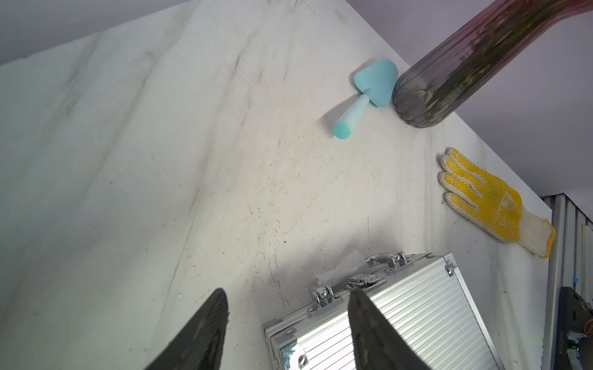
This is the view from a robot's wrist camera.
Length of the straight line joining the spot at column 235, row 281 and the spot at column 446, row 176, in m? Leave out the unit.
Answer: 0.36
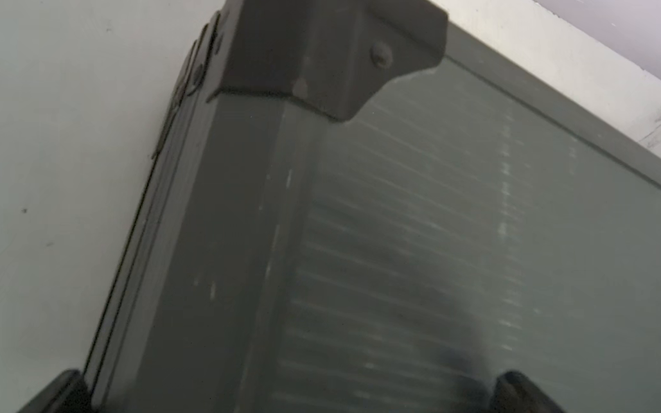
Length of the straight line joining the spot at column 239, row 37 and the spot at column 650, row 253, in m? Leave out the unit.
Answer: 0.15
